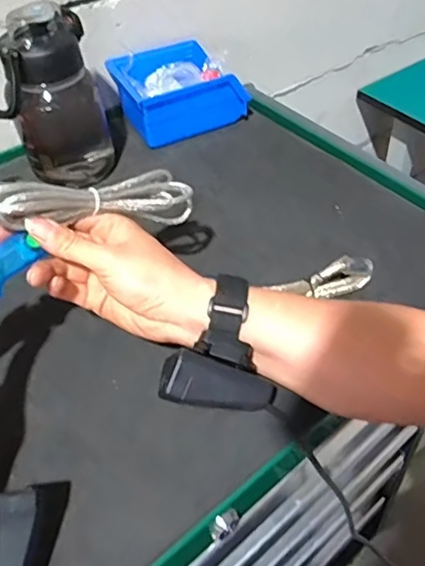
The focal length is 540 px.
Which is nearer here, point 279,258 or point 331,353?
point 331,353

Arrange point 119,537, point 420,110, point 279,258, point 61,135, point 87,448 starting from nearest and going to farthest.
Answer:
point 119,537, point 87,448, point 279,258, point 61,135, point 420,110

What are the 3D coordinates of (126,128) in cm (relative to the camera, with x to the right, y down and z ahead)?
(-10.4, -19.5, 68.6)

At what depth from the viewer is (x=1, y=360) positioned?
460mm

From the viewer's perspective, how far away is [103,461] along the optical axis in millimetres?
391

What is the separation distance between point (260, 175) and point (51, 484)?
1.198 feet

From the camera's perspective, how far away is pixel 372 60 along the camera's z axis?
96.1 cm

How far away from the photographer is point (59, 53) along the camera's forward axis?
0.52 meters

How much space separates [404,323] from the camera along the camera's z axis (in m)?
0.37

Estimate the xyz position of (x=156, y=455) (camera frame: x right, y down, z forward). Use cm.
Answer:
(-3.6, 11.8, 38.6)

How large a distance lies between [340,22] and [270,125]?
355 mm

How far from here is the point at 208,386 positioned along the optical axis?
0.35m

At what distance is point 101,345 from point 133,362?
0.03 meters

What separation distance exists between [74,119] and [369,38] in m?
0.61

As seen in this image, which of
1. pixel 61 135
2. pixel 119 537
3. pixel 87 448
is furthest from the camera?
pixel 61 135

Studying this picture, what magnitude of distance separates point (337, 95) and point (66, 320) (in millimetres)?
761

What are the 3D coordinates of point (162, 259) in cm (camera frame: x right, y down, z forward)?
(-3.3, -1.8, 38.5)

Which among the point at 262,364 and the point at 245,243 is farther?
the point at 245,243

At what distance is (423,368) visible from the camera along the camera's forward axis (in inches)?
13.79

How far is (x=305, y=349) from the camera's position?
368 millimetres

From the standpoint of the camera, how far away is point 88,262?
1.248 feet

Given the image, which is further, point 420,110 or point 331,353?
point 420,110

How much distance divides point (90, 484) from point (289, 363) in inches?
6.11
